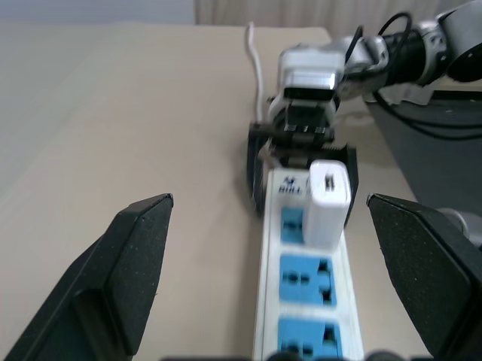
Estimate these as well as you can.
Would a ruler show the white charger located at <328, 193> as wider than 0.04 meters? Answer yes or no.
No
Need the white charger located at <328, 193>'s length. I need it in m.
0.057
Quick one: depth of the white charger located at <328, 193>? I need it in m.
0.174
